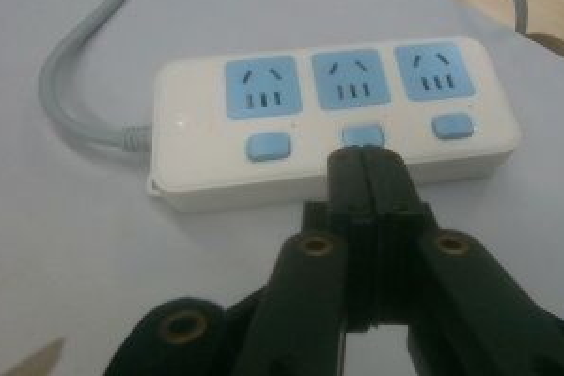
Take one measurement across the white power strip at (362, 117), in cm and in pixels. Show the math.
Real span ≈ 16.4 cm
Edges: (151, 139), (506, 103)
Span in the image = √((506 − 151)² + (139 − 103)²) = 357 px
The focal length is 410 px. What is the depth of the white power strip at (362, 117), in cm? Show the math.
Depth = focal length × real span / span in the image = 410 × 16.4 / 357 = 18.8 cm
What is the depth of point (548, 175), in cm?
21.1
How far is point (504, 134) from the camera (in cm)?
18.6
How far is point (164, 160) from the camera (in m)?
0.172
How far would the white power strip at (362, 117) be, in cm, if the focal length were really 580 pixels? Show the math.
Depth = focal length × real span / span in the image = 580 × 16.4 / 357 = 26.6 cm
